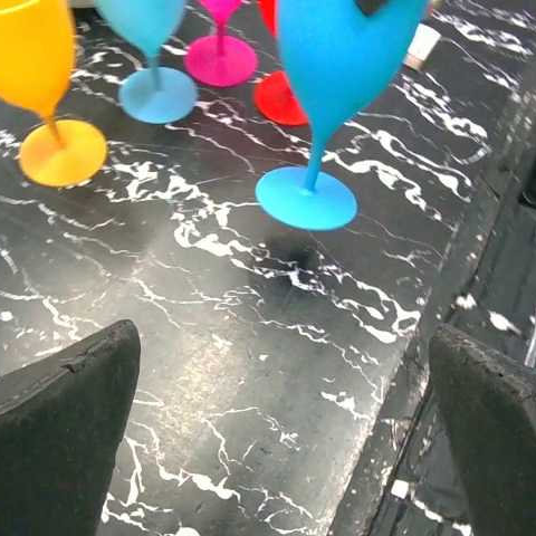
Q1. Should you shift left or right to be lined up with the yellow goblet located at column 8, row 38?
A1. Left, I think.

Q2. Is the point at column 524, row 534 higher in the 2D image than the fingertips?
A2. No.

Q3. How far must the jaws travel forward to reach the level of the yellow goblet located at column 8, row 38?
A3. Something like 21.1 cm.

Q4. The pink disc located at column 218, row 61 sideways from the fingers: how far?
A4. Roughly 7.3 cm to the left.

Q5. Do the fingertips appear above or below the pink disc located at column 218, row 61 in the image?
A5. In the image, the fingertips are below the pink disc located at column 218, row 61.

